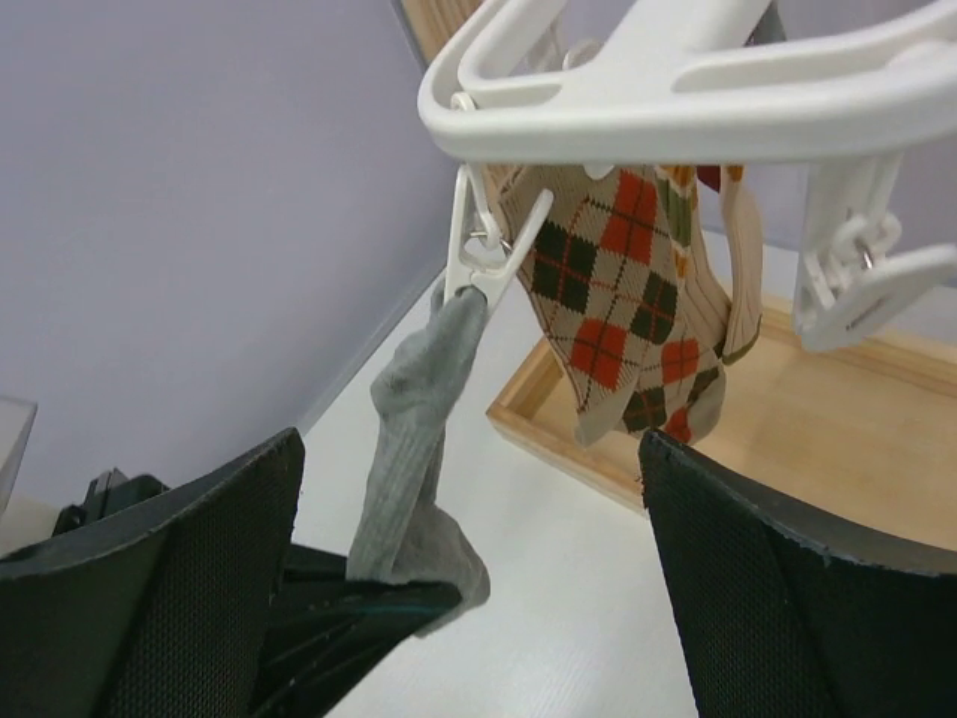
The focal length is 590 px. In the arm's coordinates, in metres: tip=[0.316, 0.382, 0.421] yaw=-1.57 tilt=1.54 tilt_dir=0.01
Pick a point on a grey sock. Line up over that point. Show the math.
Grey sock: pixel (407, 539)
Spot straight below the gripper: (651, 692)
Gap right in the image ≈ -0.048 m
Gap up in the image ≈ 0.005 m
Image right, in the arm's axes = (cos(yaw), sin(yaw)) = (cos(-1.57), sin(-1.57)) = (0.001, -1.000)
Image up, in the arm's axes = (-sin(yaw), cos(yaw)) = (1.000, 0.001)
Move = gap right * image right + gap up * image up = -0.048 * (0.001, -1.000) + 0.005 * (1.000, 0.001) = (0.005, 0.048) m
Goal = tip + move = (0.316, 0.382) + (0.005, 0.048) = (0.321, 0.430) m
Length of the move = sqrt(0.005^2 + 0.048^2) = 0.048 m
Already lined up (within 0.02 m)? 0.048 >= 0.02, so no
